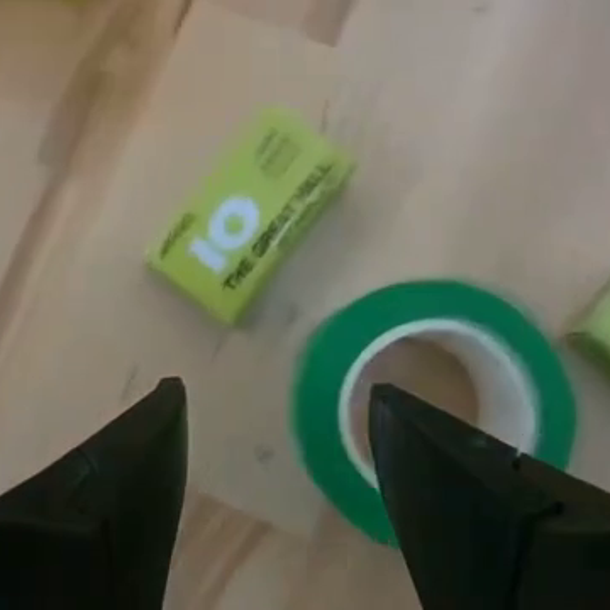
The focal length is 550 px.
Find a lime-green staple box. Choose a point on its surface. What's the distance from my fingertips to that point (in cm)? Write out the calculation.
Where the fingertips would meet: at (281, 406), depth ≈ 11.0 cm
Lime-green staple box: at (283, 170), depth ≈ 14.4 cm
Forward = object depth − fingertip depth = 14.4 − 11.0 = 3.4 cm
Right of the fingertips ≈ 0.4 cm
Down from the fingertips ≈ -5.6 cm
Straight-line distance = √(forward² + right² + down²) = √(3.4² + 0.4² + (-5.6)²) = 6.6 cm
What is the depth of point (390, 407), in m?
0.09
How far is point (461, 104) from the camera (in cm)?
16.1
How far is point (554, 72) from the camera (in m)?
0.16
